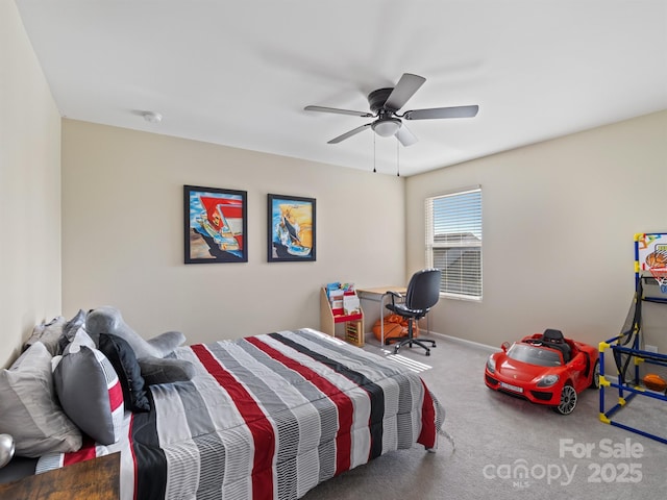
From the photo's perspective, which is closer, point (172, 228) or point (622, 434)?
point (622, 434)

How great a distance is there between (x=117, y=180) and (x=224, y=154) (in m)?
1.11

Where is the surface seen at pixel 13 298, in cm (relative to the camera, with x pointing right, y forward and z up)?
(-160, 162, -24)

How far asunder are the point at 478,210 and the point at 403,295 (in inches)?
59.9

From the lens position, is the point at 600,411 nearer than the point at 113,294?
Yes

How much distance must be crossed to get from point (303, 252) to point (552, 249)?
9.47ft

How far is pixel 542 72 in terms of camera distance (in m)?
2.24

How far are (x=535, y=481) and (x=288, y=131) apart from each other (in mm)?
3352

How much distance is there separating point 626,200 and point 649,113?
0.77 metres

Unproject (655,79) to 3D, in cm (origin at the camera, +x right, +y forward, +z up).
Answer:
(232, 234, 123)

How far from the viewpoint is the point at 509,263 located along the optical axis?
3.96 metres

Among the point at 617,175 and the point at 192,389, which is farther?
the point at 617,175

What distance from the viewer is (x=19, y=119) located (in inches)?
67.2

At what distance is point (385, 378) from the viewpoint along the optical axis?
2006 millimetres

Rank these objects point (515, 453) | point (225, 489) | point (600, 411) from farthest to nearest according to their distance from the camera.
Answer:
point (600, 411)
point (515, 453)
point (225, 489)

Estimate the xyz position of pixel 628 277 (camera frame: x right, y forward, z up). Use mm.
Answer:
(2760, 3033, -258)

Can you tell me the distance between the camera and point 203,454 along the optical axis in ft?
4.44

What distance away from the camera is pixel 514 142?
3.64m

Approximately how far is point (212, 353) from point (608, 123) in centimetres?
415

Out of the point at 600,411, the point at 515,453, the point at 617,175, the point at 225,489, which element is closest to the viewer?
the point at 225,489

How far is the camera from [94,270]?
10.0ft

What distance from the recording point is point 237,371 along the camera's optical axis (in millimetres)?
2152

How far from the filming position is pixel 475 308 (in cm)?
434
